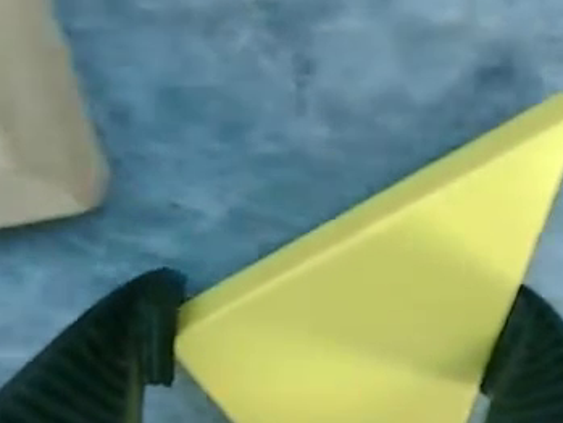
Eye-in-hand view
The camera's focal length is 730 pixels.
The direct distance between the yellow triangle @ column 381, row 323 and point column 50, row 209 works out to 48 mm.
The image puts the yellow triangle @ column 381, row 323 at a depth of 104 mm.
Point column 2, row 370 sits 121 mm from the camera.
The z-distance from the camera to point column 557, row 162 is 91 mm.
The distance from the camera to point column 50, row 209 is 94 mm.
